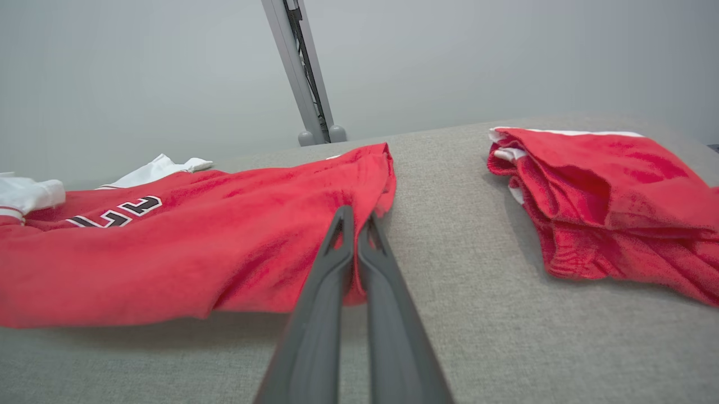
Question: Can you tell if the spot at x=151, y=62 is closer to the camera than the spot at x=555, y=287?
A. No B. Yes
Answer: A. No

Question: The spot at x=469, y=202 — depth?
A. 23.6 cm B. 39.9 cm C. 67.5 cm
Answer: A. 23.6 cm

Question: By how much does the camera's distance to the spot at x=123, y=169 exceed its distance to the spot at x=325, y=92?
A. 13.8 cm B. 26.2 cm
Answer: A. 13.8 cm

